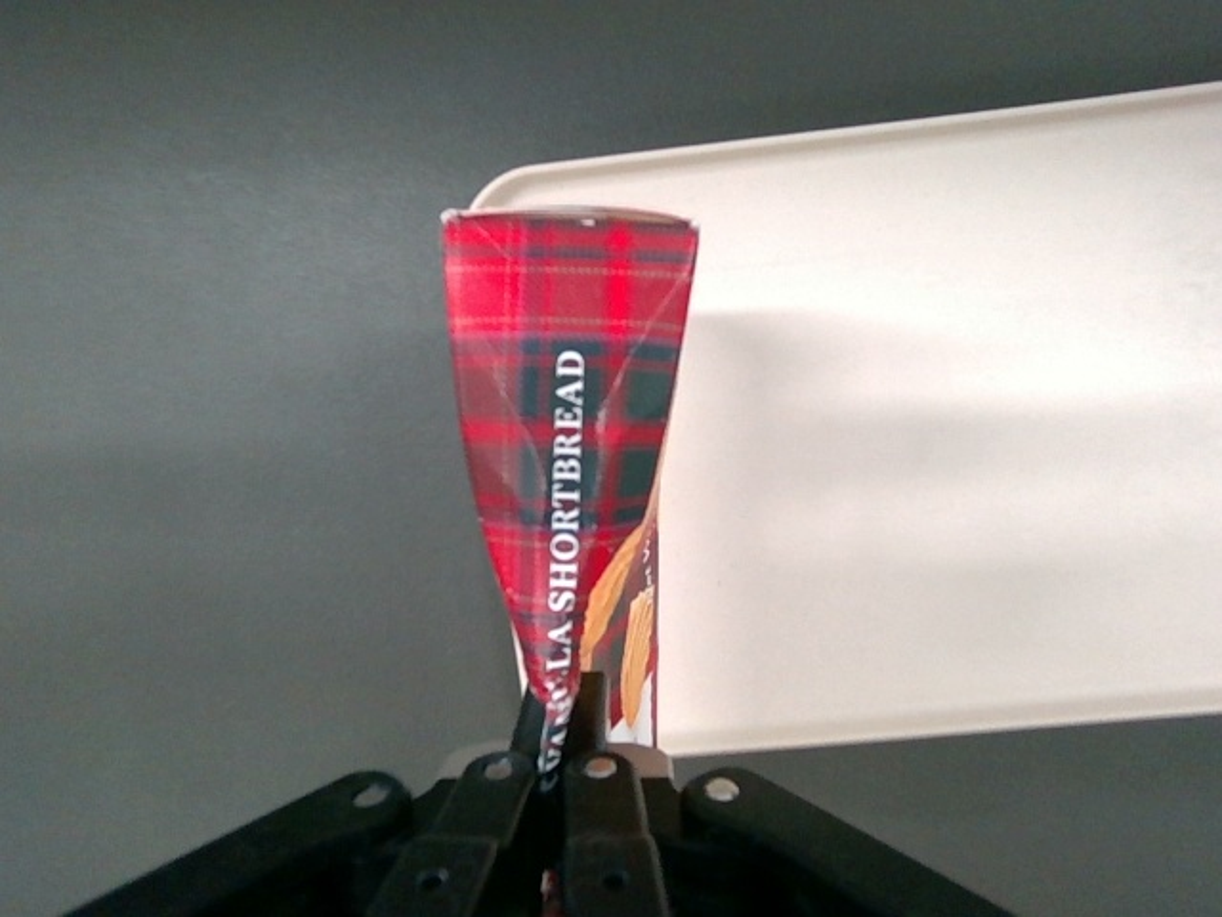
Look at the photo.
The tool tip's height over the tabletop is 0.178 m.
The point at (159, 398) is 0.000 m above the tabletop.
